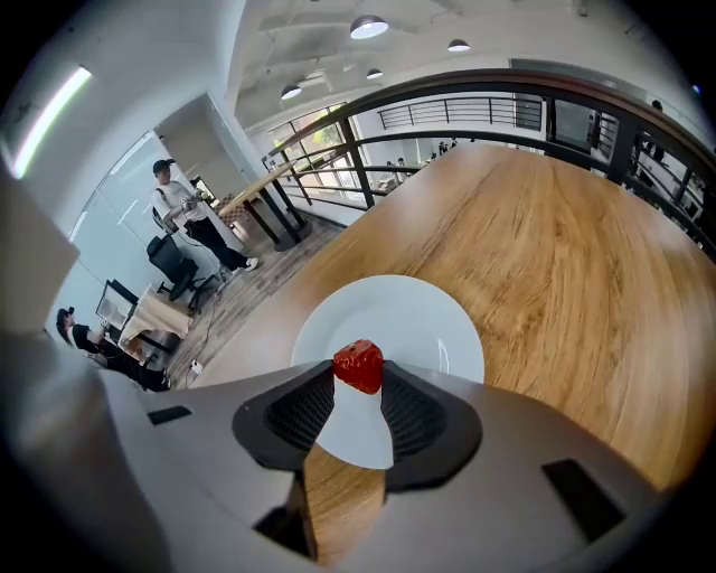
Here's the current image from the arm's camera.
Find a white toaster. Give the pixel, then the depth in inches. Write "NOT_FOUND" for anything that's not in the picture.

NOT_FOUND

